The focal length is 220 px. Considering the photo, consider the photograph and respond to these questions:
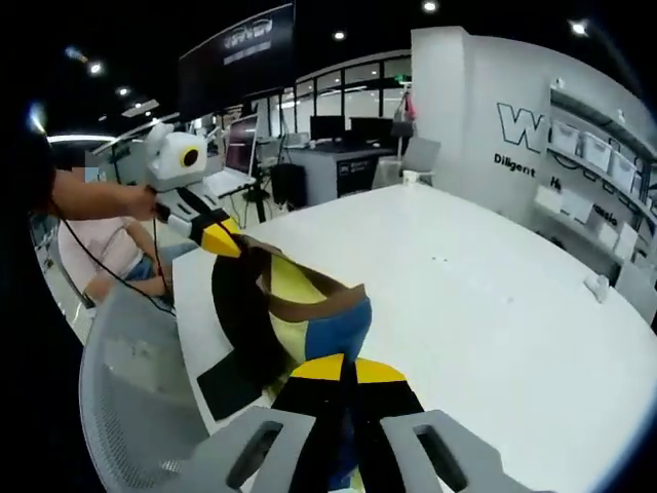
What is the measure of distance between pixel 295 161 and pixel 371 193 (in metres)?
2.09

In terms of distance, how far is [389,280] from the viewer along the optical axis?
0.46 meters

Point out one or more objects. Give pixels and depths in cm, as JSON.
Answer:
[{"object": "black template", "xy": [231, 382], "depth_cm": 25.9}]

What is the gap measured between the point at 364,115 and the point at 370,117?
1.578ft

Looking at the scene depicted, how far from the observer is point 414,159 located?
2147 mm

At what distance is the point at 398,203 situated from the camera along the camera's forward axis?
2.727 ft

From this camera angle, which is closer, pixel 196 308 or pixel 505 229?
pixel 196 308

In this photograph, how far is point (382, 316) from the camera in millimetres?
379

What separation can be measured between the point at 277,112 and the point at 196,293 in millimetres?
6936

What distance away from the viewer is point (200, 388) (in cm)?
24.1

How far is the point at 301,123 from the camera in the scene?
16.172 ft

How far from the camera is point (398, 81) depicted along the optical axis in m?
2.62

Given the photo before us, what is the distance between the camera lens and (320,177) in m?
2.37

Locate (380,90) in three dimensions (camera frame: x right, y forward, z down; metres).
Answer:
(0.692, 2.953, -2.906)

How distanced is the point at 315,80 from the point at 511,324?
18.704 feet

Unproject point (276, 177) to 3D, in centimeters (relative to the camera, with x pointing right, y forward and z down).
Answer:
(-85.3, 267.1, -105.7)

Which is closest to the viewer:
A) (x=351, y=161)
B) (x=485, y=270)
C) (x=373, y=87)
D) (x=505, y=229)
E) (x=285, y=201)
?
(x=485, y=270)

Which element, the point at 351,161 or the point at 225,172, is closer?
the point at 225,172
